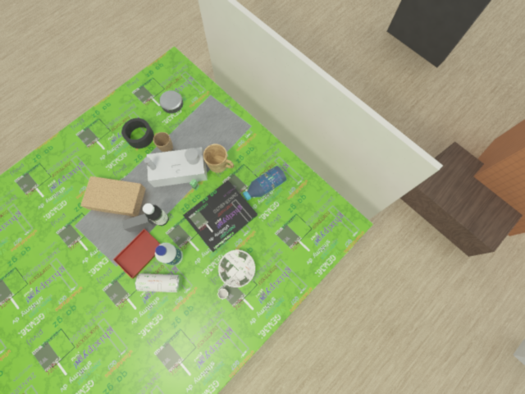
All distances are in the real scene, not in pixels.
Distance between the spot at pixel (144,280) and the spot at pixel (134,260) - 0.101 meters
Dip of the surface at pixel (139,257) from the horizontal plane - 0°
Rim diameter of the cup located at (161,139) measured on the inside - 0.053 meters
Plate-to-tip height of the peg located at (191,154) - 0.037 meters
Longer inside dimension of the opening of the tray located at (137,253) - 0.132 meters
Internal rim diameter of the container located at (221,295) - 0.028 meters
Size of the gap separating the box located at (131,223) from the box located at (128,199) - 0.013 meters
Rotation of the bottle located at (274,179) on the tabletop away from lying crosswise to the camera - 35°
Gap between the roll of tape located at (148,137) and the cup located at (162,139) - 0.033 meters
